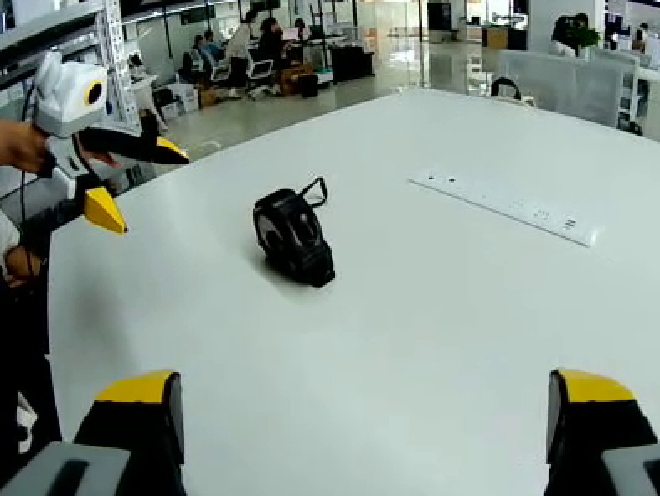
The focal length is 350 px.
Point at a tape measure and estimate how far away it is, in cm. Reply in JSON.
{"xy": [293, 235], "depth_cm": 34.4}
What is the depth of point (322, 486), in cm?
18.2
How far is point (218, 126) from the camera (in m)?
3.586
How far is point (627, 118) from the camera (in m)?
2.339
